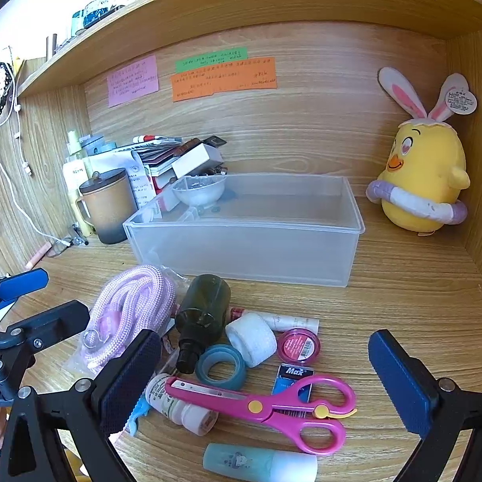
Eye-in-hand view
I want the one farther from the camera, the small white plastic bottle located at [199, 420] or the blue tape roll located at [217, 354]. blue tape roll
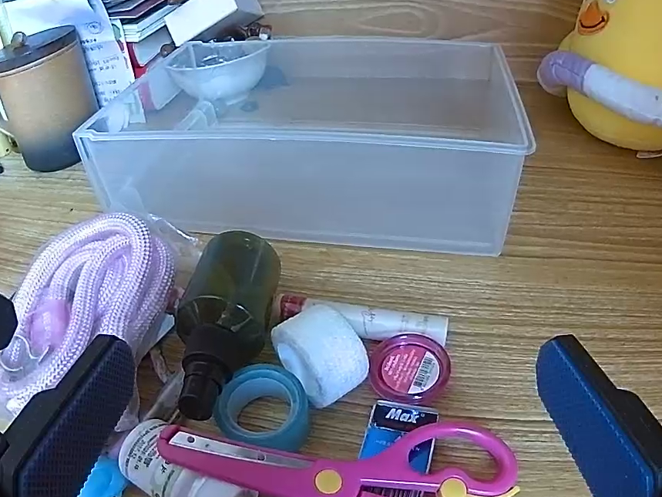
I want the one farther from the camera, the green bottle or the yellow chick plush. yellow chick plush
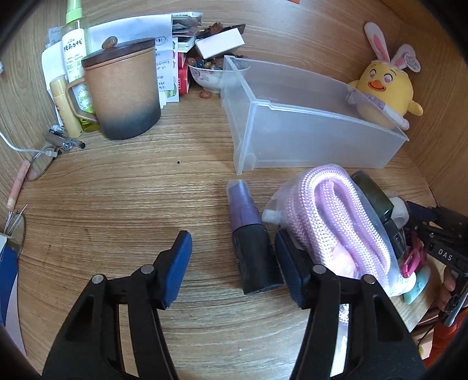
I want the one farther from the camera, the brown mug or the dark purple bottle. brown mug
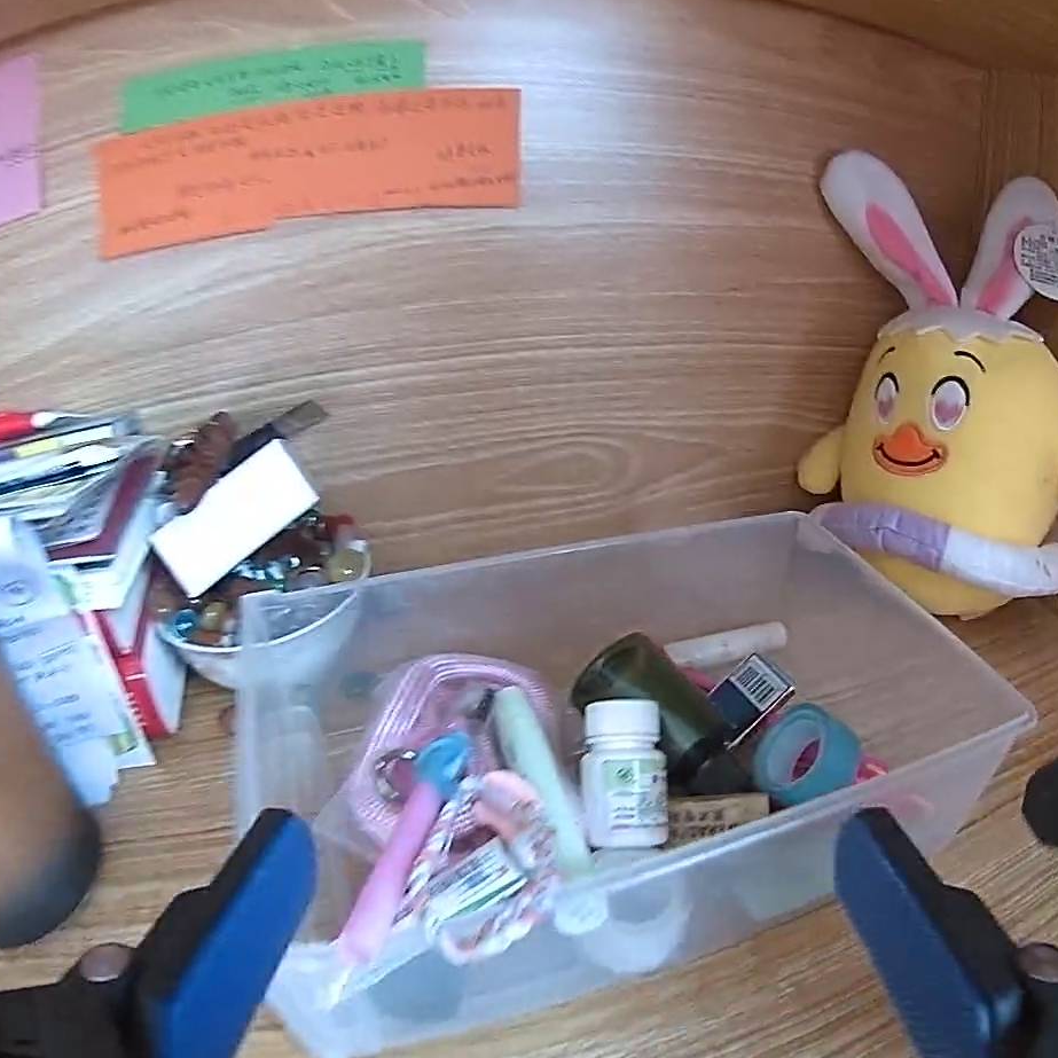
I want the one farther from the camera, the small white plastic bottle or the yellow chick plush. yellow chick plush
